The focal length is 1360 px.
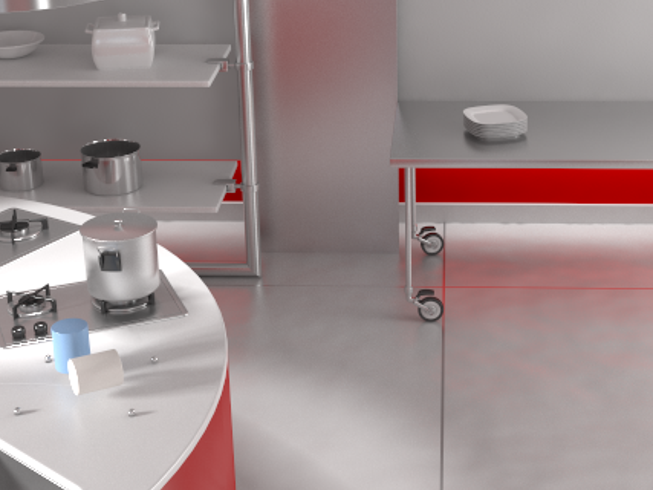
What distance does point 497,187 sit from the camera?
20.0 ft

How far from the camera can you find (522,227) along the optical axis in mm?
6084

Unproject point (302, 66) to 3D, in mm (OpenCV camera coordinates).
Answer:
(-100, -733, 5560)

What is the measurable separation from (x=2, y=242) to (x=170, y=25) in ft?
6.68

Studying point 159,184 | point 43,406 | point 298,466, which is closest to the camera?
point 43,406

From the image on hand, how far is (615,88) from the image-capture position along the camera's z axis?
555 cm

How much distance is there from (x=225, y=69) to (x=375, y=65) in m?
0.64

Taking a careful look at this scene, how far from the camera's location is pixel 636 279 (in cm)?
554

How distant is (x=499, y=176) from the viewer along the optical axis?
6068mm

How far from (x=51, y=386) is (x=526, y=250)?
317 centimetres

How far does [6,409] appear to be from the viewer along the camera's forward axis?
2.97 metres

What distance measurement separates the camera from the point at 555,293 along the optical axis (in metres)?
5.45

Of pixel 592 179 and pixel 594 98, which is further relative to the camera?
pixel 592 179

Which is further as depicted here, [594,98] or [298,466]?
[594,98]

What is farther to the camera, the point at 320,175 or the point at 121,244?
the point at 320,175

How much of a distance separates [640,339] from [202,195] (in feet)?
5.88

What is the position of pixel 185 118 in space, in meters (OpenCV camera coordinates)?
(-0.60, -0.54, 5.77)

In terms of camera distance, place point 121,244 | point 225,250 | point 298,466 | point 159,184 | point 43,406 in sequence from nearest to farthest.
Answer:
point 43,406
point 121,244
point 298,466
point 159,184
point 225,250

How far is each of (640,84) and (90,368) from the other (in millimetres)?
3293

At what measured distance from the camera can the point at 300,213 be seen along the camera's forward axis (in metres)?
5.82

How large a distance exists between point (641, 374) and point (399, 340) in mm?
902

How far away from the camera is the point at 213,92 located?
5.71 m

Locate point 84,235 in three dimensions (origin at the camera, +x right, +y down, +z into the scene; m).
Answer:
(-0.58, -0.03, 3.32)
